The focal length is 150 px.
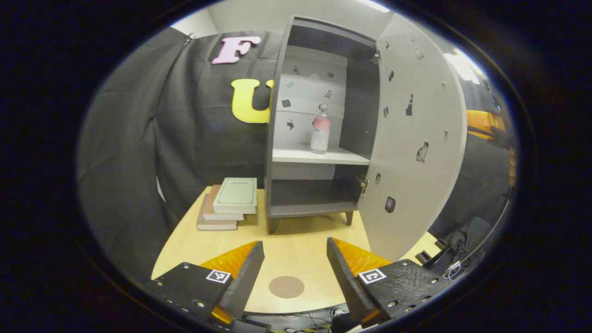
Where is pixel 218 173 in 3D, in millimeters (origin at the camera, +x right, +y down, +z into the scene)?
(-490, 31, 872)

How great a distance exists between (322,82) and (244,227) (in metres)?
0.89

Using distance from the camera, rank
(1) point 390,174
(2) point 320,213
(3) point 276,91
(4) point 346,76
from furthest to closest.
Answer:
(4) point 346,76
(2) point 320,213
(1) point 390,174
(3) point 276,91

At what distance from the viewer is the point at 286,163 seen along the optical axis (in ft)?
2.52

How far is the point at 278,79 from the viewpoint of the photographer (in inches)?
13.23

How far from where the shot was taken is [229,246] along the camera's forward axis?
0.45 metres

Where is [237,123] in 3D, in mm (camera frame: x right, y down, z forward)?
(-342, -310, 795)

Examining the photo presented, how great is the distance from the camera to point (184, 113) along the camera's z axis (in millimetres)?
664

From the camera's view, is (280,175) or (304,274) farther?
(280,175)

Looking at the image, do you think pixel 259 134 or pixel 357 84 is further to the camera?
pixel 259 134

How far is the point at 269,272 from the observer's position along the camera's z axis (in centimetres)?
36.9

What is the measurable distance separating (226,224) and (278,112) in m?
0.62

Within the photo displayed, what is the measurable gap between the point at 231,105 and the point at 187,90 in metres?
0.35

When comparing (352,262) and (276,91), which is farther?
(276,91)

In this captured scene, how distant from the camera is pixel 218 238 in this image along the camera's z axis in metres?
0.48

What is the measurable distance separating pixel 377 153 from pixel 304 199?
1.186 ft

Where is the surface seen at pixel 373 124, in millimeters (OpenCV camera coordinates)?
(308, -197, 489)

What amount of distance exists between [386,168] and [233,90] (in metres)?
0.91

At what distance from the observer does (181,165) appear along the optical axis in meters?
0.77

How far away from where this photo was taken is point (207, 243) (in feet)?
1.43

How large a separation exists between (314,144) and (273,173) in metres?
0.33

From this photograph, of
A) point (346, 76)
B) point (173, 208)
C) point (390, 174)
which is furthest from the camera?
point (173, 208)

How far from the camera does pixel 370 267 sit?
0.08 meters
